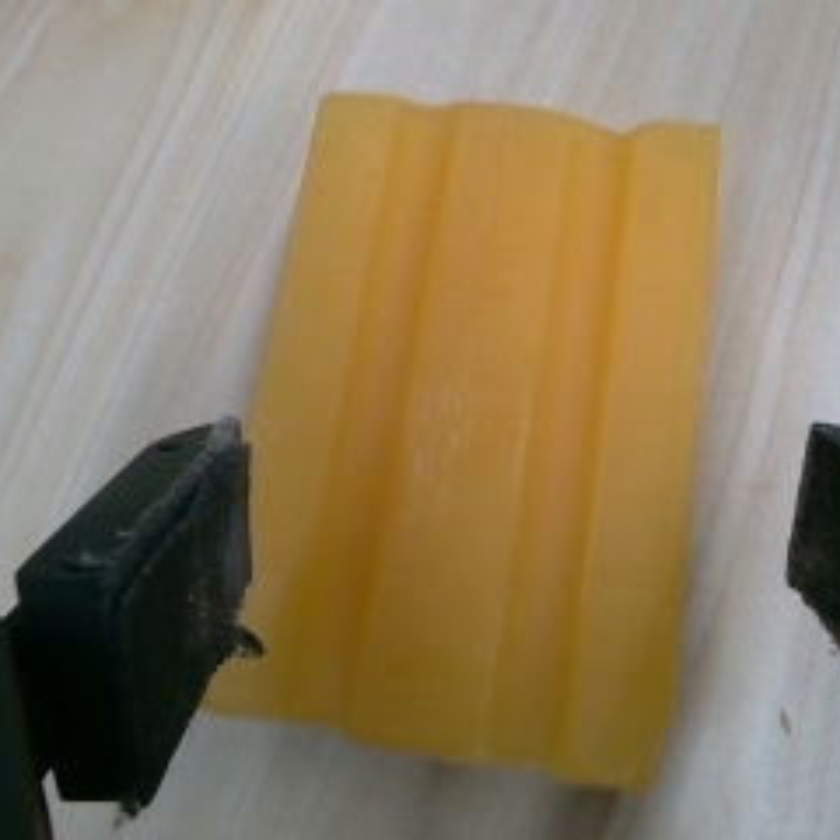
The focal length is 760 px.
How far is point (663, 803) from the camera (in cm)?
13.1
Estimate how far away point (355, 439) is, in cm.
12.0
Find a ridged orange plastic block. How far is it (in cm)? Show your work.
Location: (477, 400)
Edges: (433, 754), (525, 109)
Apparent size = √((525 - 433)² + (754 - 109)²) = 652 px
Actual size ≈ 10.4 cm
Distance from the camera = focal length × actual size / apparent size = 760 × 10.4 / 652 = 12.1 cm
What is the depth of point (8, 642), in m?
0.065
